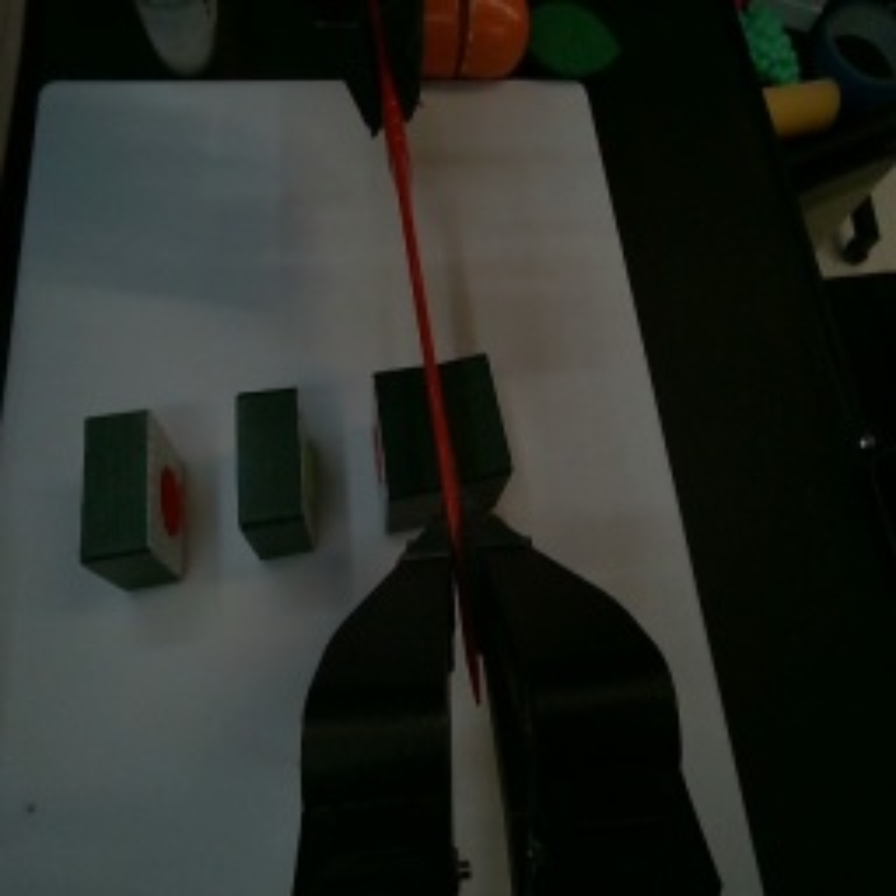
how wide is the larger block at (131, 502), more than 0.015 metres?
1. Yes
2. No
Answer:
1. Yes
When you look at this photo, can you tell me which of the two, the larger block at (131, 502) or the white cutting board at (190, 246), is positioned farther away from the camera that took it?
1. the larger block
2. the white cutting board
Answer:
2. the white cutting board
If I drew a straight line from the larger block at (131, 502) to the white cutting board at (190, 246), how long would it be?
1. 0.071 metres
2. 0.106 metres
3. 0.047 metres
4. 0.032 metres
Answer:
2. 0.106 metres
